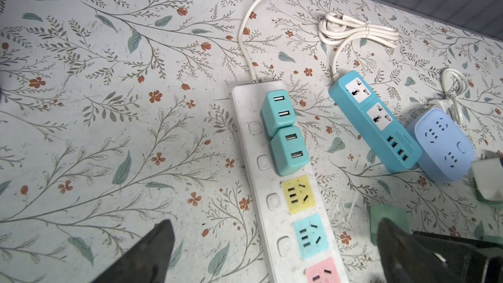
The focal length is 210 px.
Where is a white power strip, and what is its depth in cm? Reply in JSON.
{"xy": [289, 281], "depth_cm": 20.3}
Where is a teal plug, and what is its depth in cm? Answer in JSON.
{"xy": [287, 143], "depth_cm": 21.1}
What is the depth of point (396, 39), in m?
0.414
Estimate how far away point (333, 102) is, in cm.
34.2
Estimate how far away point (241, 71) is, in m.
0.322
